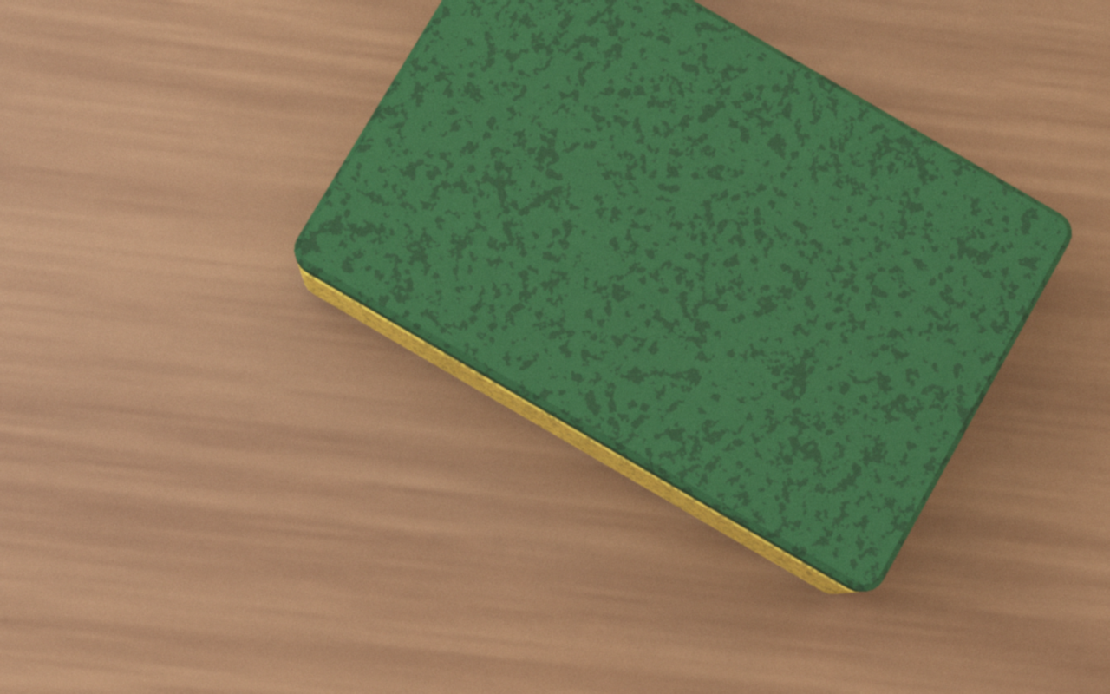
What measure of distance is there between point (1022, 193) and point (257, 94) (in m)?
0.122

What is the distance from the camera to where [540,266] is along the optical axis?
0.329 meters

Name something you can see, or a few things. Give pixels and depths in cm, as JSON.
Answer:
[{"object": "sponge", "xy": [688, 265], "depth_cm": 33.0}]

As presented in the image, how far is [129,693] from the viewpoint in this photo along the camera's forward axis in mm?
345

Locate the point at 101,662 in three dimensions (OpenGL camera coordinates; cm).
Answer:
(-7.1, -4.9, -34.6)

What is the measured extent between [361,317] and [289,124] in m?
0.036

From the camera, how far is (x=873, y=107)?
1.101ft

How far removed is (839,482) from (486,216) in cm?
6.5

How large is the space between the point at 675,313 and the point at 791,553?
39 millimetres

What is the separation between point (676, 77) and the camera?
0.334m

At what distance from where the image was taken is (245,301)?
1.162ft

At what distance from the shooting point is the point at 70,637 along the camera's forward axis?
346 millimetres

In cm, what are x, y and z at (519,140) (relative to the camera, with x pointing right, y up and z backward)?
(-0.5, 3.1, -33.1)

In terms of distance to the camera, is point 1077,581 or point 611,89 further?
point 1077,581

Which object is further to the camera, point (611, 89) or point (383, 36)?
point (383, 36)

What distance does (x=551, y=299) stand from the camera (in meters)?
0.328

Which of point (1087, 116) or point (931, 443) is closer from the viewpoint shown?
point (931, 443)

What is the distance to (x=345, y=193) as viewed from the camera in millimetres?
328
